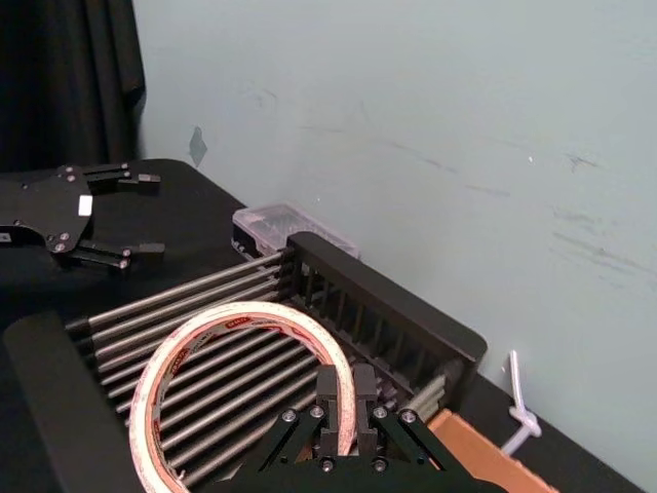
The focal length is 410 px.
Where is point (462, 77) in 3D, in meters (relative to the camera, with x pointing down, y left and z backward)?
(-0.152, -0.114, -0.349)

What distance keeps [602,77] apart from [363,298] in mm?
238

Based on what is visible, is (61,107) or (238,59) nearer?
(238,59)

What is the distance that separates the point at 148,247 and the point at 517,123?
0.308 m

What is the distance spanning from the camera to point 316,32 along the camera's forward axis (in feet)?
1.523

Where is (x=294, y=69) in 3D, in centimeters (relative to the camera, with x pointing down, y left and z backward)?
(-23.2, 4.6, -50.9)

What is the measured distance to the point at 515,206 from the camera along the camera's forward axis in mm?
341

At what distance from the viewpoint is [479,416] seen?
1.164 feet

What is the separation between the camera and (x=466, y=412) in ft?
1.174

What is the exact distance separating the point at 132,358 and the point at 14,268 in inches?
9.63

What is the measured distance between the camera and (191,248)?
54.0 cm

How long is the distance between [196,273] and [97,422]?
290 millimetres

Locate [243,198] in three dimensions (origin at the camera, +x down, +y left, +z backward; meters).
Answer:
(-0.090, 0.146, -0.680)

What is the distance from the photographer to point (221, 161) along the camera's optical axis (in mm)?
710

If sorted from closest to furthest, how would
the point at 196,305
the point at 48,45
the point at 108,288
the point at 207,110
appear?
the point at 196,305, the point at 108,288, the point at 207,110, the point at 48,45

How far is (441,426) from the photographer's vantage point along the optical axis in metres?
0.316

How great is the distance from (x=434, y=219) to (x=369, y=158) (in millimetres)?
105

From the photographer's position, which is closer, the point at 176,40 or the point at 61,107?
the point at 176,40

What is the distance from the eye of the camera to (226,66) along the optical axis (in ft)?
2.055

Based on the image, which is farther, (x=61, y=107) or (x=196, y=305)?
(x=61, y=107)

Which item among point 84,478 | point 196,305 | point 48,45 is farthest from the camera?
point 48,45

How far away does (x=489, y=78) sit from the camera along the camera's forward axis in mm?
332

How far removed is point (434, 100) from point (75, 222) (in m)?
0.319
